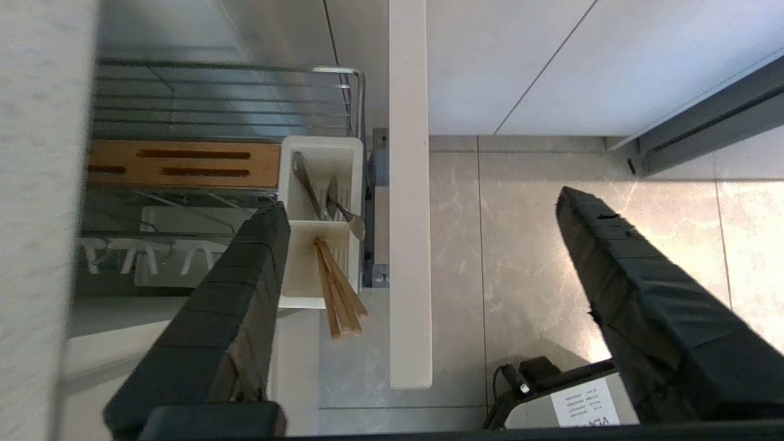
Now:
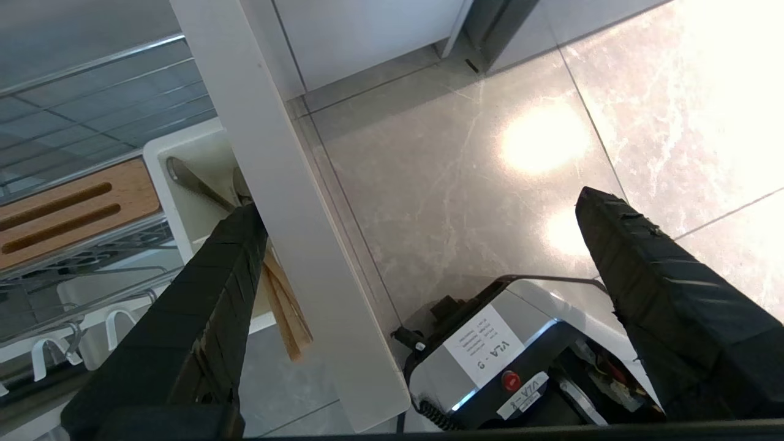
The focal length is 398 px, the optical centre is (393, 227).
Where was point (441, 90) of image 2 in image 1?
[598, 176]
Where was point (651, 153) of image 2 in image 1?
[774, 309]
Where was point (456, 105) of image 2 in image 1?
[606, 194]
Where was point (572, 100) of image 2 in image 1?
[712, 231]
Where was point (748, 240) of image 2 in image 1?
out of view
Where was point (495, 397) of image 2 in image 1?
out of view
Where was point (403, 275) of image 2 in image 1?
[503, 322]
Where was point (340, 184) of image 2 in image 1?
[481, 220]
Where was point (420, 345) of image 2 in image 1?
[524, 387]
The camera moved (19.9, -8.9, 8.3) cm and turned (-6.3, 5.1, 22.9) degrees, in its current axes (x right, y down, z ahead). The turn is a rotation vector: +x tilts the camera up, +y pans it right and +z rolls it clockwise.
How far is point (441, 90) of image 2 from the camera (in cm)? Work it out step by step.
Same point in image 1: (598, 176)
Lens distortion: small
Corrected for the turn = (598, 176) rotated by (6.3, -5.1, -22.9) degrees = (518, 66)
Disparity in x = 518 - 441 = 77 px
Pixels from centre = 518 - 393 = 125 px
Depth = (focal length · move right - pixels from centre · move ahead) / disparity = (398 · 19.9 - 125 · 8.3) / 77 = (7920.2 - 1037.5) / 77 = 6882.7 / 77 = 89.4 cm
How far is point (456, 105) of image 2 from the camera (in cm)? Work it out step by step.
Same point in image 1: (606, 194)
Lens distortion: small
Corrected for the turn = (606, 194) rotated by (6.3, -5.1, -22.9) degrees = (531, 80)
Disparity in x = 531 - 456 = 75 px
Pixels from centre = 531 - 393 = 138 px
Depth = (focal length · move right - pixels from centre · move ahead) / disparity = (398 · 19.9 - 138 · 8.3) / 75 = (7920.2 - 1145.4) / 75 = 6774.8 / 75 = 90.3 cm
